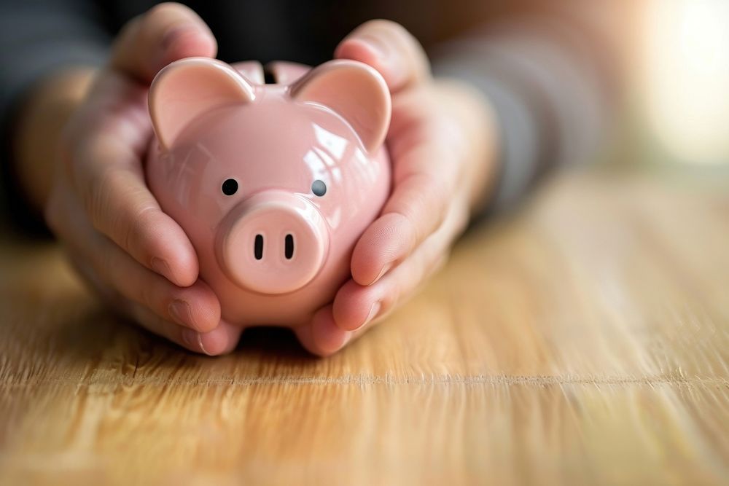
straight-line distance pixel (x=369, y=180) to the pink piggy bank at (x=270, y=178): 4.1 centimeters
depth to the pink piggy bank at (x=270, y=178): 43.1 centimeters
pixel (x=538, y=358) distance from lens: 48.1 centimeters
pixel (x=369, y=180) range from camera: 45.2 centimeters
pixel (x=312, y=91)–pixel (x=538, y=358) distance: 13.9 centimeters
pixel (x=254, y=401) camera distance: 44.4 centimeters
